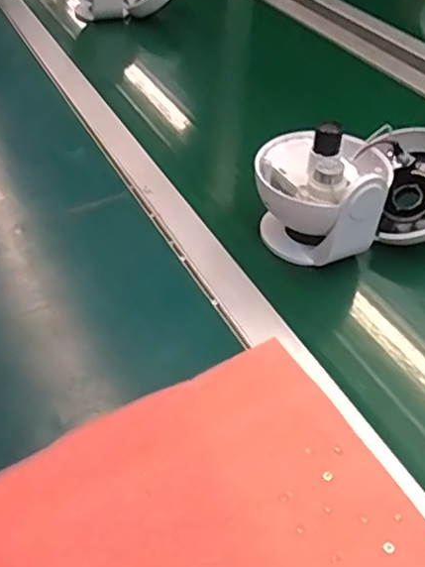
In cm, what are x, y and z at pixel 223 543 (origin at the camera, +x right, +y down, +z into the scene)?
(0.6, 15.4, 34.3)

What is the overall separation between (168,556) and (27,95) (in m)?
0.65

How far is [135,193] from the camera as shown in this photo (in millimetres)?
606

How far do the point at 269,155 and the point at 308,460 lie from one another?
28.5cm

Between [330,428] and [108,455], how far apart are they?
151mm

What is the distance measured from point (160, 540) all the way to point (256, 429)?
0.10 metres

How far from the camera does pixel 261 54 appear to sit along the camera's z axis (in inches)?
51.93

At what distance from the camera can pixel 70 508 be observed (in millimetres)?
351

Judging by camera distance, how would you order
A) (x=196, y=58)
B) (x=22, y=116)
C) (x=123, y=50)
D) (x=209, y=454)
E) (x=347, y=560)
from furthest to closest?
(x=196, y=58) → (x=123, y=50) → (x=22, y=116) → (x=209, y=454) → (x=347, y=560)

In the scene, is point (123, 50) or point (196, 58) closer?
point (123, 50)

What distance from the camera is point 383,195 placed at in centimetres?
49.6

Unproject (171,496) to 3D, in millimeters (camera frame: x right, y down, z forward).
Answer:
(-25, 133, 361)

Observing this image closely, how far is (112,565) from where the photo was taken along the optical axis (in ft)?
1.08

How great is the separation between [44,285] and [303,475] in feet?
0.94

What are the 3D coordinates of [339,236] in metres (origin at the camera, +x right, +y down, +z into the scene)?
(0.108, -0.040, 0.506)

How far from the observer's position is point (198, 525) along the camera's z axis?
35.0 centimetres

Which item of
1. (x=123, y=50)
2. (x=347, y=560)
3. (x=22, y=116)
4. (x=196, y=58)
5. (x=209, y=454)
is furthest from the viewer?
(x=196, y=58)

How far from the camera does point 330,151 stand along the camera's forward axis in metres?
0.51

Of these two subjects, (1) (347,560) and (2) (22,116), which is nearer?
(1) (347,560)

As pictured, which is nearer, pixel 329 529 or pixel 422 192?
pixel 329 529

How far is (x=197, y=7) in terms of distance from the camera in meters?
1.26

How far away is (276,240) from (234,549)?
301mm

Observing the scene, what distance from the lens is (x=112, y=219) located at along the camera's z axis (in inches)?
22.65
